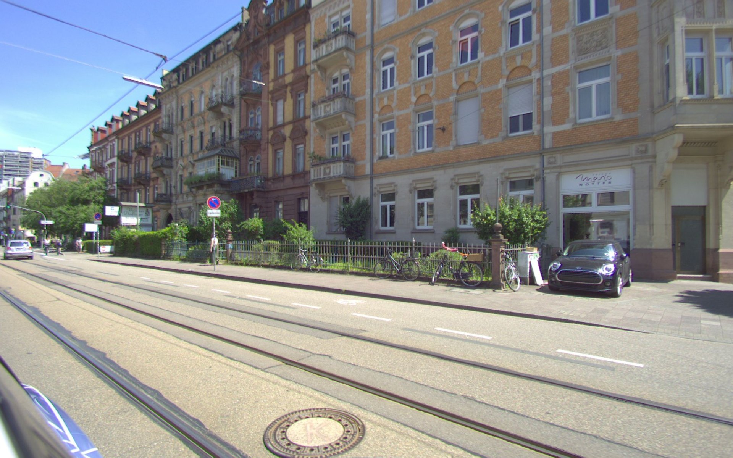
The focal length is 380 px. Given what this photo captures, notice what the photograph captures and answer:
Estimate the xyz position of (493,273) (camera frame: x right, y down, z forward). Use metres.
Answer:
(3.88, 1.29, 11.12)

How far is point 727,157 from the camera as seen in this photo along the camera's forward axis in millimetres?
13144

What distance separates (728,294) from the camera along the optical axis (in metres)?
9.33

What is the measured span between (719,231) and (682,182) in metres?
2.01

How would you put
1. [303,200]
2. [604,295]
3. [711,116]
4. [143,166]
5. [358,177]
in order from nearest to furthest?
1. [604,295]
2. [711,116]
3. [358,177]
4. [303,200]
5. [143,166]

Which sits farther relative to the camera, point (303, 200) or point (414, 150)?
point (303, 200)

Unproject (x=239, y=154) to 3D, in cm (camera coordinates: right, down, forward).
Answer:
(-1012, -595, 3166)

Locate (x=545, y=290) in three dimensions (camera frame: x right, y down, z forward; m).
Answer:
(4.82, 1.60, 9.96)

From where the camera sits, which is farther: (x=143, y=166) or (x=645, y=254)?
(x=143, y=166)

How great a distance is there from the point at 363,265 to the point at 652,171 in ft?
35.4

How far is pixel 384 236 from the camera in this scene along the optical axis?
844 inches

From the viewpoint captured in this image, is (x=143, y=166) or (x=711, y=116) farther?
(x=143, y=166)

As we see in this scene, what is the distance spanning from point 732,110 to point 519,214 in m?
7.32

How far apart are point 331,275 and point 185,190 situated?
2970 cm

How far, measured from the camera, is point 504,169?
1701 cm

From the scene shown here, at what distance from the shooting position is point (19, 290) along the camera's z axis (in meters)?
11.2

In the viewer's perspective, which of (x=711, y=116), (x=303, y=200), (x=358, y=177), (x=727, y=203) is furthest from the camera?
(x=303, y=200)

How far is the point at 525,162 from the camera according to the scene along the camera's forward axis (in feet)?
53.8

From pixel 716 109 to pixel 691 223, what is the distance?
3803 millimetres

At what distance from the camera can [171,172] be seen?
4035cm

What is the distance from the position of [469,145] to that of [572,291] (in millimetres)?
10015

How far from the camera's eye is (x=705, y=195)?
13.5 meters

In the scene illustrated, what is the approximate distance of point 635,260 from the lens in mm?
13962
